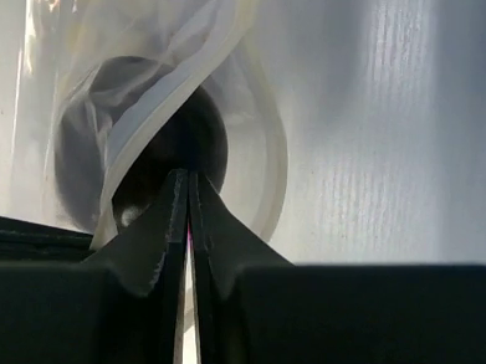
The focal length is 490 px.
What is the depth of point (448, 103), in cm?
19.0
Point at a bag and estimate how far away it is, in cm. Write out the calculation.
Position in the image: (97, 11)
Opposite edges: (18, 86), (275, 105)
Size in the image = sqrt((275 - 18)^2 + (105 - 86)^2) = 258 px
Real size: about 12.5 cm
Distance = focal length * real size / size in the image = 490 * 12.5 / 258 = 23.7 cm
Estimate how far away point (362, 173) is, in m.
0.21
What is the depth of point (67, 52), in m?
0.23
